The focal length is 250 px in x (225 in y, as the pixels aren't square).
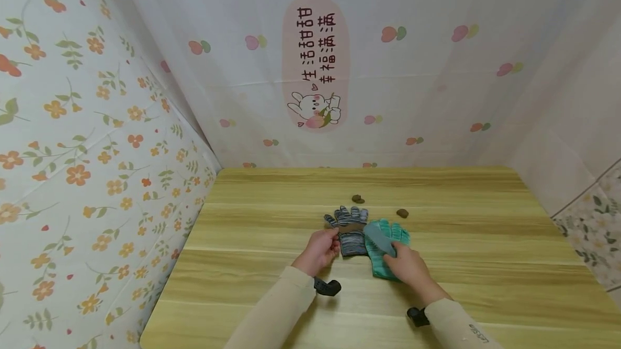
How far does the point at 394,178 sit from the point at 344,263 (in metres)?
0.362

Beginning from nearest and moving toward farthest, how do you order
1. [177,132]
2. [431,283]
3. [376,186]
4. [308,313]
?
[431,283] < [308,313] < [177,132] < [376,186]

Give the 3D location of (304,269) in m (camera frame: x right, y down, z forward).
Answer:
(-0.012, 0.213, 0.500)

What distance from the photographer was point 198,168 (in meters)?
0.754

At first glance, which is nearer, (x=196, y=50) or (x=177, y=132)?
(x=196, y=50)

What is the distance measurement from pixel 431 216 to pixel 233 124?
653mm

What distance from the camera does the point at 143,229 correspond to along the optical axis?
0.560 metres

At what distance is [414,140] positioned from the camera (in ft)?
2.485

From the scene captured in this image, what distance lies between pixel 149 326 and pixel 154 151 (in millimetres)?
440

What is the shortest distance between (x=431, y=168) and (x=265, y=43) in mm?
667

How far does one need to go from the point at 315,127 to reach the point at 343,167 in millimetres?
211

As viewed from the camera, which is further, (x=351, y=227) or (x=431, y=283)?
(x=351, y=227)

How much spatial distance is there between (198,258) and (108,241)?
0.228 m

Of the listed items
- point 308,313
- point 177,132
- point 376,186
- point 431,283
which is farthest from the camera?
point 376,186

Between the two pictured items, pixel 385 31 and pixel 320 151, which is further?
pixel 320 151

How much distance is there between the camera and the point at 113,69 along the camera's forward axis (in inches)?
18.36

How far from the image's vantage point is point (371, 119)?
0.707 m

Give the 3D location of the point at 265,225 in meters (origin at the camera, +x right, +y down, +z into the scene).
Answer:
(-0.133, 0.166, 0.719)

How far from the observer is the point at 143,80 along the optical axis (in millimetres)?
544

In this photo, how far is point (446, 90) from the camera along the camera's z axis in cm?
63.4

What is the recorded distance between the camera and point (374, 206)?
746mm

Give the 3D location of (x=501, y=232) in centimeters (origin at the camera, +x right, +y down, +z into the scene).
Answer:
(50.3, 17.0, 66.7)

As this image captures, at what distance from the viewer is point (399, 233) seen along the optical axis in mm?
671
